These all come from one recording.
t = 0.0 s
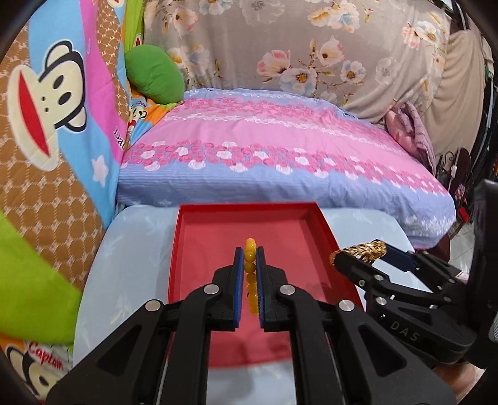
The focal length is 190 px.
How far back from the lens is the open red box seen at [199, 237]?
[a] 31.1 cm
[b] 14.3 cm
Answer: a
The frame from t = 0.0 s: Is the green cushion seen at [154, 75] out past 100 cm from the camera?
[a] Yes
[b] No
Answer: b
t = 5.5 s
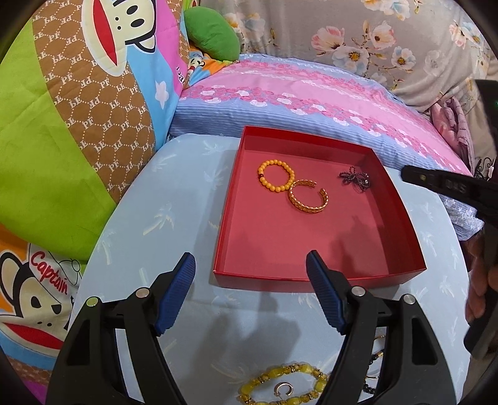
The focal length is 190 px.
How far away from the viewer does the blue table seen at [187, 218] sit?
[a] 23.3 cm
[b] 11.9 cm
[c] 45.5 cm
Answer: a
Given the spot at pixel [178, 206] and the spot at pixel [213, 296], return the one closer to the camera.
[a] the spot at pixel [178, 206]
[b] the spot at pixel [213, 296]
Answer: b
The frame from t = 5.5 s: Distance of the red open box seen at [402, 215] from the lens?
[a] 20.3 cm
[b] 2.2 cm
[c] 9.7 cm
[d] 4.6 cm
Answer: a
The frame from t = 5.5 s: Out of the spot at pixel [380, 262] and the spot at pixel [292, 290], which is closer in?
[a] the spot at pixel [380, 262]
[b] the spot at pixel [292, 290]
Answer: b
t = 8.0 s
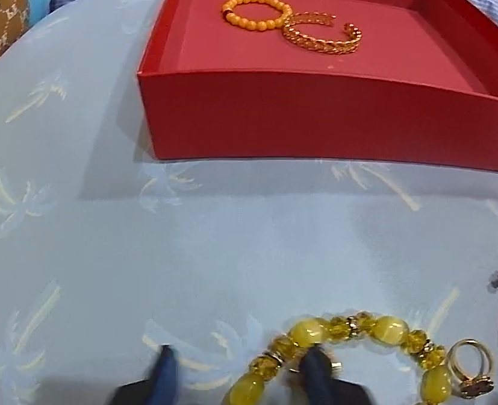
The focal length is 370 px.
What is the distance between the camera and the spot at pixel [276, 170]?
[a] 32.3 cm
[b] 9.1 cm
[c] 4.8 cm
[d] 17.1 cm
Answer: d
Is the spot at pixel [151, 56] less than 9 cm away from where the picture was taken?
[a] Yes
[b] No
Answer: b
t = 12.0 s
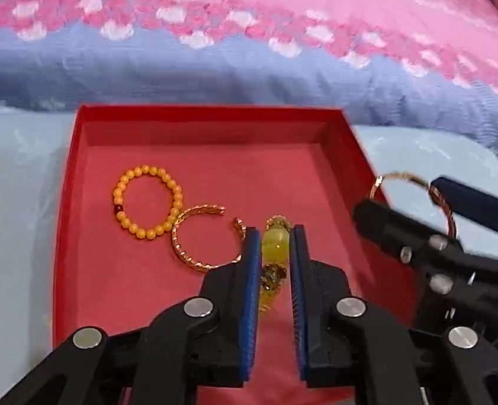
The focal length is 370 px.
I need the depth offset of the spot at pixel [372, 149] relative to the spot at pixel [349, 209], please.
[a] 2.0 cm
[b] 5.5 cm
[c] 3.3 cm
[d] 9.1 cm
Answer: b
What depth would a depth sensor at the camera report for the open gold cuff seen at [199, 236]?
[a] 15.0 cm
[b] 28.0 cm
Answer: b
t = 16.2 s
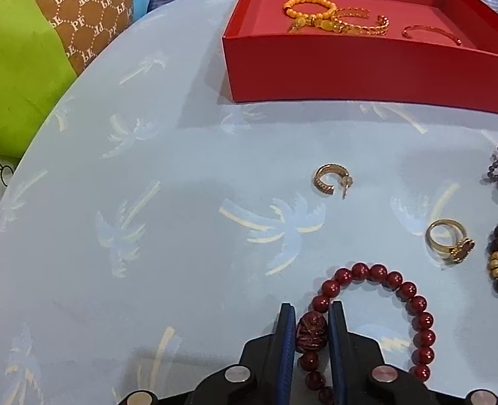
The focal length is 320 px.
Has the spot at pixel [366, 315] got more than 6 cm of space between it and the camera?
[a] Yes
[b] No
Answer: a
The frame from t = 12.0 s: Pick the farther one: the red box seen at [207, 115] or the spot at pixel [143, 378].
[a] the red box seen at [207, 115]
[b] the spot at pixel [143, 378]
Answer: a
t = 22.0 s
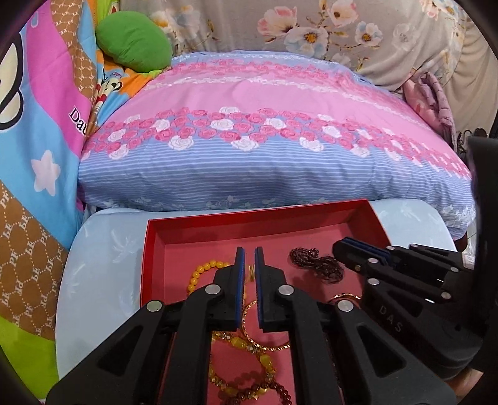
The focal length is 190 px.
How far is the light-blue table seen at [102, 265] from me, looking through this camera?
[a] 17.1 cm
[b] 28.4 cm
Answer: a
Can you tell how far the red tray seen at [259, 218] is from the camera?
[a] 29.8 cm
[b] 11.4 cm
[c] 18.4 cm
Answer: c
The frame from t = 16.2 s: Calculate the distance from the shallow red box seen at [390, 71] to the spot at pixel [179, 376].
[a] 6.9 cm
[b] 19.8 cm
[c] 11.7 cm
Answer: b
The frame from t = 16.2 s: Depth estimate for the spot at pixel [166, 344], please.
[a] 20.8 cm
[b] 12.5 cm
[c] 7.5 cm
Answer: b
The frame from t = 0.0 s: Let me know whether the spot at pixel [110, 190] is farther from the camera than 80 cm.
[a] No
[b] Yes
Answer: a
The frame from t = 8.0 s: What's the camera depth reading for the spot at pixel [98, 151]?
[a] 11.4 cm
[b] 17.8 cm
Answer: b
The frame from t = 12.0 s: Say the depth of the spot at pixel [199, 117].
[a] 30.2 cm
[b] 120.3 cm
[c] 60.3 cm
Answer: a
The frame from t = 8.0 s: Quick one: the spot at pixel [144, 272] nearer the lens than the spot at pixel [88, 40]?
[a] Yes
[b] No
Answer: a
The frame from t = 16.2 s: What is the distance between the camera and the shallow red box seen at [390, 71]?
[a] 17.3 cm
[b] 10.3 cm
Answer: a
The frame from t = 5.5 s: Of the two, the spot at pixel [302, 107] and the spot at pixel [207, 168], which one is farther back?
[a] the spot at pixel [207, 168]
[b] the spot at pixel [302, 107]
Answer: b
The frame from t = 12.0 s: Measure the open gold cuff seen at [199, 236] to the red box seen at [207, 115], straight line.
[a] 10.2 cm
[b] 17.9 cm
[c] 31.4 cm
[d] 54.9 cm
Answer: a
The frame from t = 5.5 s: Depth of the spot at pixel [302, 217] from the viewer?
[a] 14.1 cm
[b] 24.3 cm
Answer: b
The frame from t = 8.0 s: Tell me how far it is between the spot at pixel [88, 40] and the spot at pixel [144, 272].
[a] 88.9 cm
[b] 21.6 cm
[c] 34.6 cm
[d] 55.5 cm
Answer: b
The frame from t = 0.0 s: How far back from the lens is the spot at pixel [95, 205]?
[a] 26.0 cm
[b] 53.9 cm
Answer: a
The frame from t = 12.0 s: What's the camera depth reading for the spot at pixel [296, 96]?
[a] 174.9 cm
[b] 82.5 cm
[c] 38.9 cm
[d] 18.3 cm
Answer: c
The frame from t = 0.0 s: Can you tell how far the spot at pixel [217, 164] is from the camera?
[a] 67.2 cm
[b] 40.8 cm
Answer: b
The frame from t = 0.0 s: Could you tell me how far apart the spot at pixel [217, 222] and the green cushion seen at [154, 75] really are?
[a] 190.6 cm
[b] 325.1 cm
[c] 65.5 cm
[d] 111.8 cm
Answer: c
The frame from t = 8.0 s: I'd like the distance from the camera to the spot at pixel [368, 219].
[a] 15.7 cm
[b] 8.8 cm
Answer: a
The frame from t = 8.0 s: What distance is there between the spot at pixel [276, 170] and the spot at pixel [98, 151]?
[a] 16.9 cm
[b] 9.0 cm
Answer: b
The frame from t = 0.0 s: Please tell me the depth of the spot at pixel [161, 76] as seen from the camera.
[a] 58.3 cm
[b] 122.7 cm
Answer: a
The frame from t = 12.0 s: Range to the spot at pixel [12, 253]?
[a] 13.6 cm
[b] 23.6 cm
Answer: b
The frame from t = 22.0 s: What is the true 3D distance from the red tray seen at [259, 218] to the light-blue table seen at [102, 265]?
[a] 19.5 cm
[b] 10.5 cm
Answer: a
